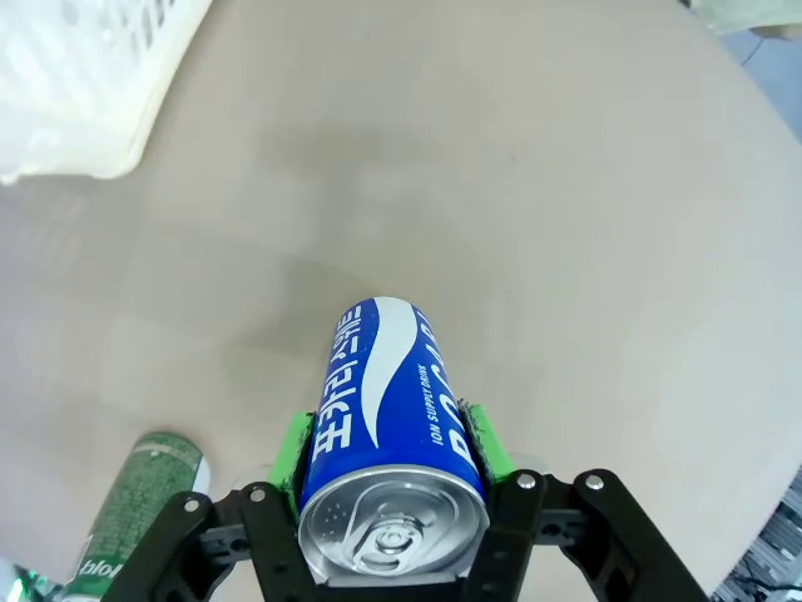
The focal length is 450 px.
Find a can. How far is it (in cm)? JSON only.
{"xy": [391, 494], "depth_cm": 10.1}
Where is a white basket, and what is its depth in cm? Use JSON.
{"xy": [88, 65], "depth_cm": 11.2}
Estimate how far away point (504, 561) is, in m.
0.079
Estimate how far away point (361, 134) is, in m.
0.218
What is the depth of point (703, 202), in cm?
27.5
